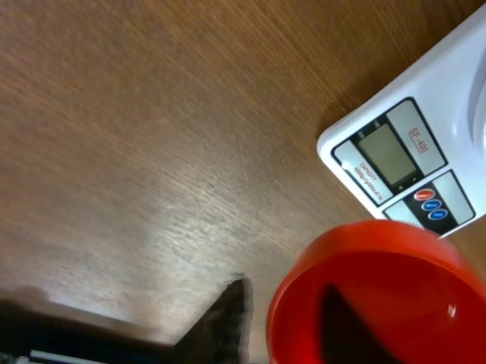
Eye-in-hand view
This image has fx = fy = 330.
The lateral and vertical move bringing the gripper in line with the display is 5.8cm to the right and 0.2cm up.
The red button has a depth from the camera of 23.7cm.
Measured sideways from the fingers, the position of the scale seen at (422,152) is 8.6cm to the right.
